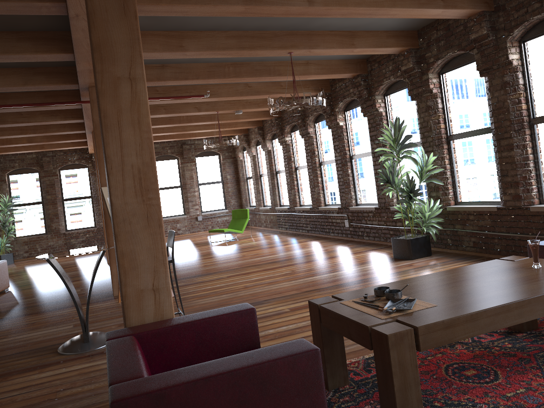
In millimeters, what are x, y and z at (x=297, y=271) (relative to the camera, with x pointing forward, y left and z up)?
(7237, -377, -1006)

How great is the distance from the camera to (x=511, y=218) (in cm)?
605

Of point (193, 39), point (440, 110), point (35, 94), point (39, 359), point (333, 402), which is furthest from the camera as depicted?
point (35, 94)

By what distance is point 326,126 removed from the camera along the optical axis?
10795 millimetres

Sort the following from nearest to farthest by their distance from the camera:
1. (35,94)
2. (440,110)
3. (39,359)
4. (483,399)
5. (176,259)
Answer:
(483,399)
(39,359)
(440,110)
(35,94)
(176,259)

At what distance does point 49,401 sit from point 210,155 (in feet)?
46.0

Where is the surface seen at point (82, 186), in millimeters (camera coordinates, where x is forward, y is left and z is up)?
(15649, 6205, 577)

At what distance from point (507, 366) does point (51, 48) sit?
5.42m

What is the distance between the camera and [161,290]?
2939 millimetres

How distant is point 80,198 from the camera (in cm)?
1560

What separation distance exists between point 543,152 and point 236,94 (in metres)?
5.49

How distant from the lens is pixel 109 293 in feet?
24.1

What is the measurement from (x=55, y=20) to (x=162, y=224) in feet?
11.4

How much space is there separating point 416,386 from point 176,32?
5.04 metres

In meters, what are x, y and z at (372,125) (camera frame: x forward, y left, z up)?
(8.72, -1.84, 1.44)

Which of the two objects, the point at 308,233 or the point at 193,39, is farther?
the point at 308,233

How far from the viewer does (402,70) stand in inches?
289

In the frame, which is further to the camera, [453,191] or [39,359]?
[453,191]

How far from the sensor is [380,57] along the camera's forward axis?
8.11 m

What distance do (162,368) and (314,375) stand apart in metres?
1.04

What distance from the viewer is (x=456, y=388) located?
9.20ft

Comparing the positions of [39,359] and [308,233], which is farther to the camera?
[308,233]

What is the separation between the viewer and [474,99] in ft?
21.6
